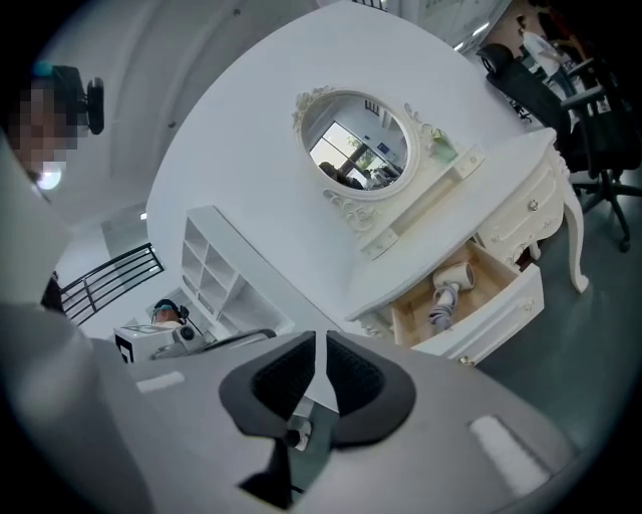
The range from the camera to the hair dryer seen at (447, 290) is 11.6 in.
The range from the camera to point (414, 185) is 23.4 in.
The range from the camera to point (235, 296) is 50.3 in.
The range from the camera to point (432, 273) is 16.0 in.
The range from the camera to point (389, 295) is 16.0 in.
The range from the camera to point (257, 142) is 30.3 in.
